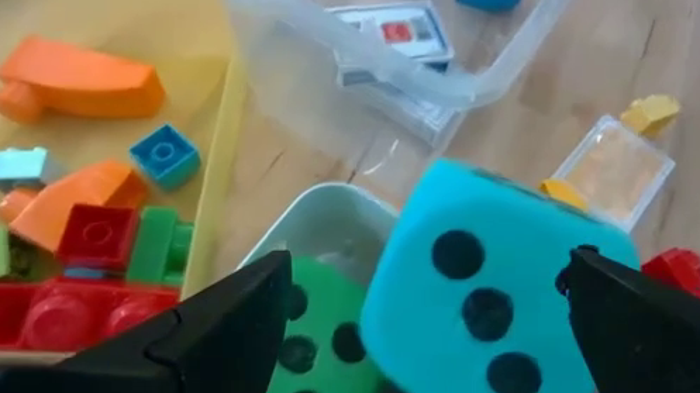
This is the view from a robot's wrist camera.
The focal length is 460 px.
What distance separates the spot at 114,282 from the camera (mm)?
257
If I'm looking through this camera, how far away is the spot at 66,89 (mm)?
321
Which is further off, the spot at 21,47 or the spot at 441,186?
spot at 21,47
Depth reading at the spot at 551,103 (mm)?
383
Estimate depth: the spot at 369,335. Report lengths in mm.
163
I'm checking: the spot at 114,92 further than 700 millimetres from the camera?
no
